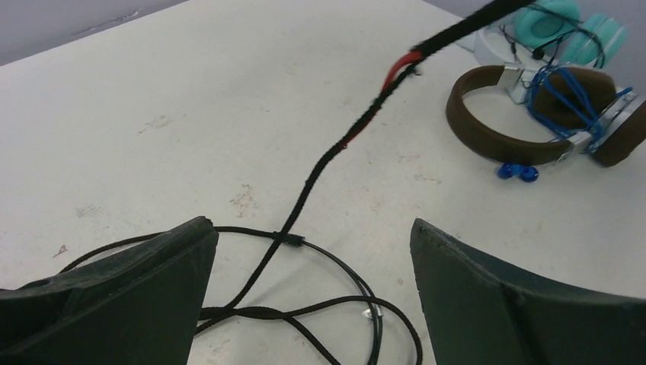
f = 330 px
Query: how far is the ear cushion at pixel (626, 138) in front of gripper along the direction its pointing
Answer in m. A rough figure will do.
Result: Estimated 0.18 meters.
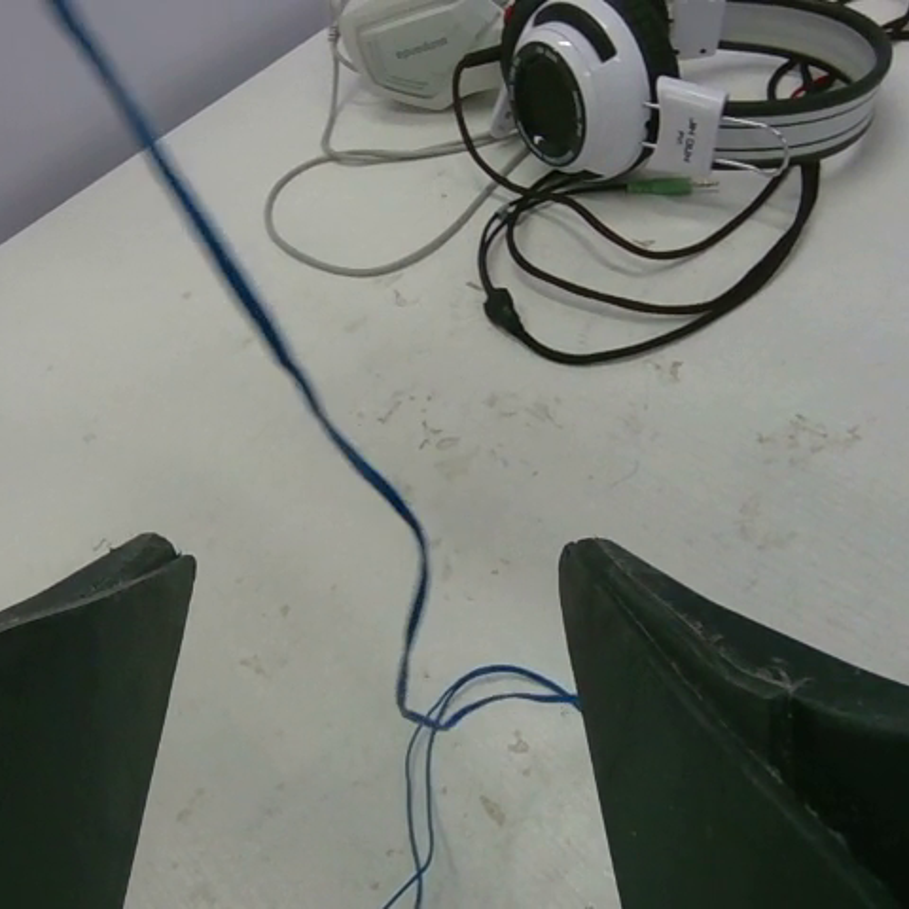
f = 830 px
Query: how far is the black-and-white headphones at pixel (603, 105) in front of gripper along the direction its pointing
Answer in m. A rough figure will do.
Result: Estimated 0.32 meters.
